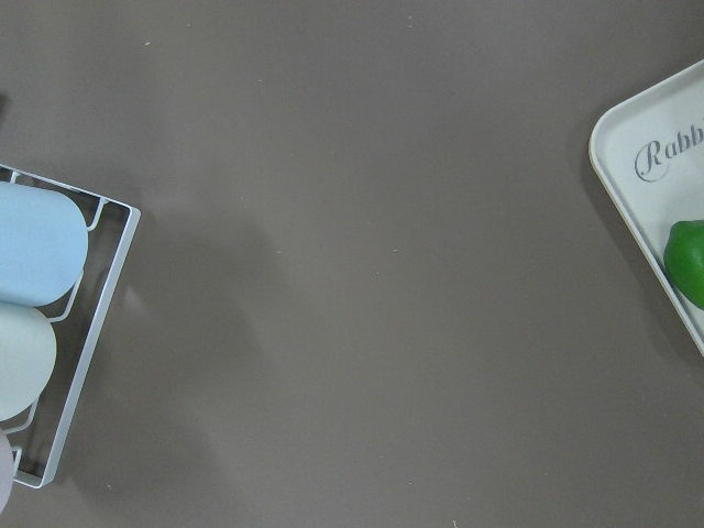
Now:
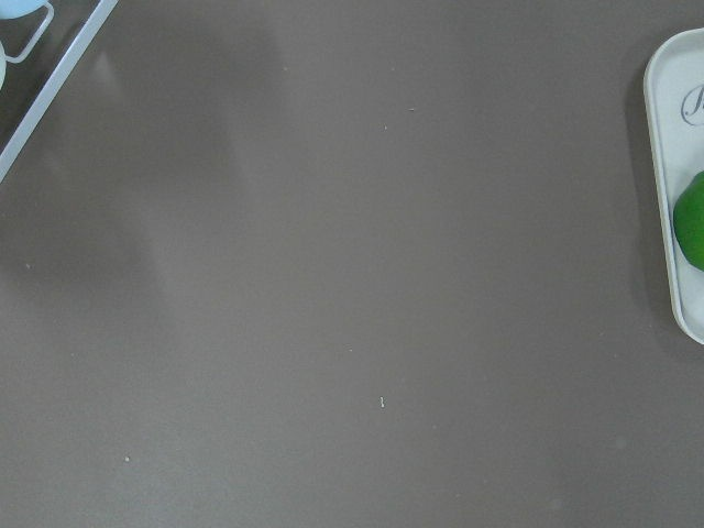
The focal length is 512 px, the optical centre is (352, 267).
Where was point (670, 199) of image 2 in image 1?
[657, 254]
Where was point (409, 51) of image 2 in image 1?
[377, 204]
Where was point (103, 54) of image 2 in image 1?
[129, 287]
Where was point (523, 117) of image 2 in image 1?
[494, 225]
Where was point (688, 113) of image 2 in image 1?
[643, 173]
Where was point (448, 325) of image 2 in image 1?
[492, 432]
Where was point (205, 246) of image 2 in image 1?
[253, 425]
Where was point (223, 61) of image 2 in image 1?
[226, 262]
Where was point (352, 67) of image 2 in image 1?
[333, 233]
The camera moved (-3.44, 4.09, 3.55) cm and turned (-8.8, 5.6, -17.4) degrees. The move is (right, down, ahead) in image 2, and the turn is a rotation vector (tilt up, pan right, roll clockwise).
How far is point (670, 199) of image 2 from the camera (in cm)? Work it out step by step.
Same point in image 1: (657, 254)
Lens distortion: small
Without the rotation = (657, 254) rotated by (8.8, -5.6, 17.4) degrees = (596, 259)
Parallax in x = 596 - 670 = -74 px
Pixels from centre = 596 - 352 = 244 px
Depth = (focal length * move right - pixels from centre * move ahead) / parallax = (512 * (-3.44) - 244 * 3.55) / (-74) = (-1761.28 - 866.2) / (-74) = -2627.48 / (-74) = 35.5 cm
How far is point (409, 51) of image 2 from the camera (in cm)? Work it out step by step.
Same point in image 1: (377, 204)
Lens distortion: small
Without the rotation = (377, 204) rotated by (8.8, -5.6, 17.4) degrees = (358, 126)
Parallax in y = 126 - 51 = 75 px
Pixels from centre = 126 - 267 = -141 px
Depth = (focal length * move down - pixels from centre * move ahead) / parallax = (512 * 4.09 - (-141) * 3.55) / 75 = (2094.08 - (-500.55)) / 75 = 2594.63 / 75 = 34.6 cm
